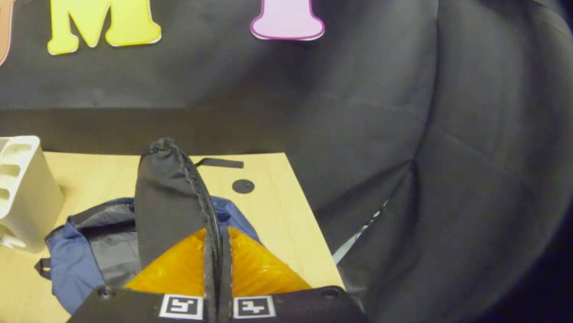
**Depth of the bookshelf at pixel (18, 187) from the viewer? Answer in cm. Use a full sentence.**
From the lens, the bookshelf at pixel (18, 187) is about 25.1cm away.

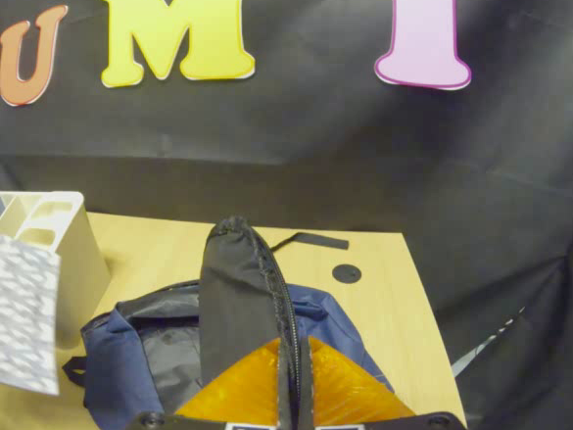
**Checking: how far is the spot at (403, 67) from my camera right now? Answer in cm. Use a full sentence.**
By my estimate, the spot at (403, 67) is 47.6cm from the camera.

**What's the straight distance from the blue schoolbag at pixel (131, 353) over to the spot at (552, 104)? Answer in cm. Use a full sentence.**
The segment joining the blue schoolbag at pixel (131, 353) and the spot at (552, 104) has a length of 87.8cm.

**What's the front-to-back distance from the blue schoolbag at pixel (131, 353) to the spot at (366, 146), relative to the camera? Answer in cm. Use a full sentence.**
The distance from the camera to the spot at (366, 146) exceeds that to the blue schoolbag at pixel (131, 353) by 19.1cm.

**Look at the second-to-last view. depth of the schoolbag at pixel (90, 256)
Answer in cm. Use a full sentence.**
Looking through the camera, the schoolbag at pixel (90, 256) is about 31.6cm away.

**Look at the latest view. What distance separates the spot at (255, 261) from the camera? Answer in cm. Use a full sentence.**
The distance from the camera to the spot at (255, 261) is 18.3cm.

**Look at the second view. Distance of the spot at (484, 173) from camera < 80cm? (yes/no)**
yes

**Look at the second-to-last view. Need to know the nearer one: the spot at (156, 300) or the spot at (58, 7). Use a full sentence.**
Weighing the spot at (156, 300) against the spot at (58, 7) for camera distance, the nearer is the spot at (156, 300).

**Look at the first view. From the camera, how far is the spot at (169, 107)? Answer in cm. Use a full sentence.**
Along the camera's viewing axis, the spot at (169, 107) is 56.3cm out.

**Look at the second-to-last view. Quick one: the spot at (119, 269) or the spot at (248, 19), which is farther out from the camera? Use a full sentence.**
Comparing the spot at (248, 19) with the spot at (119, 269), the object at greater depth is the spot at (248, 19).

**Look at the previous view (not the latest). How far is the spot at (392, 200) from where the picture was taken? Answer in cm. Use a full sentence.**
Measured from the camera, the spot at (392, 200) is 82.0cm away.

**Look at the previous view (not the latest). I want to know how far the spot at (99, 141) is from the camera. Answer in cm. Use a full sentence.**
The z-distance from the camera to the spot at (99, 141) is 58.5cm.

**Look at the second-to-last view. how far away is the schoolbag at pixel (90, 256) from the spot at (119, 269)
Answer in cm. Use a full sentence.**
Measured point to point, the spot at (119, 269) and the schoolbag at pixel (90, 256) are 6.8cm apart.

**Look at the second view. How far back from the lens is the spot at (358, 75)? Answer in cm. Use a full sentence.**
The camera's distance to the spot at (358, 75) comes out to 49.9cm.

